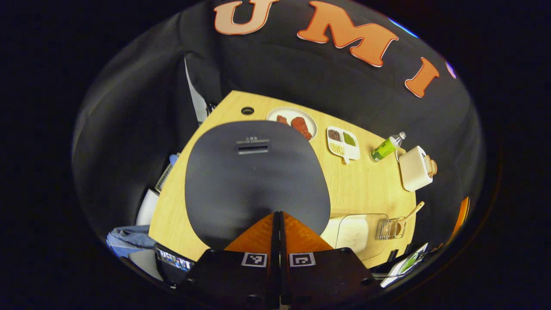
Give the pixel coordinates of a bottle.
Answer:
(387, 147)

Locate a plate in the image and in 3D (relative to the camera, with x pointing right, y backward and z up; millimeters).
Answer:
[310,121], at (145, -563, 178)

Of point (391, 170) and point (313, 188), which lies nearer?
point (313, 188)

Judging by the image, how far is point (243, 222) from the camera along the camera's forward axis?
152 millimetres

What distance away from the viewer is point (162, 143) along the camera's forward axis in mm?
718

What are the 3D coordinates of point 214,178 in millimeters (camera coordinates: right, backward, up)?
(-86, -176, -33)

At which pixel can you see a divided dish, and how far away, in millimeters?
[342,142], 532 millimeters

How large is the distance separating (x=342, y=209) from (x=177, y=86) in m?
1.131

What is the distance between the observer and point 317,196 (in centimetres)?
18.8

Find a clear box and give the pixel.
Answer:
(357,232)

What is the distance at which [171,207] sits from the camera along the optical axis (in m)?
0.284

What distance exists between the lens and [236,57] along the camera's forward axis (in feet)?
1.501

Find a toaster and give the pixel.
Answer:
(414, 168)

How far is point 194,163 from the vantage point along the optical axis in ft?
0.595

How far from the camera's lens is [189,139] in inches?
42.96

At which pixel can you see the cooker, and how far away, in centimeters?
(254,176), 18.8 centimeters

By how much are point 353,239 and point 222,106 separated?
0.772 metres

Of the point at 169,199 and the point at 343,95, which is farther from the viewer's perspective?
the point at 343,95

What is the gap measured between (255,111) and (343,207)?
536mm

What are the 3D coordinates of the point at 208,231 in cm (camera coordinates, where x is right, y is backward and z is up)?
(-8.6, -13.6, -10.6)

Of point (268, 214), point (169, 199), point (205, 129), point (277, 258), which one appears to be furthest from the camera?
point (205, 129)

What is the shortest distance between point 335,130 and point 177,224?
2.309 ft

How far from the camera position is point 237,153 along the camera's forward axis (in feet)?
0.667
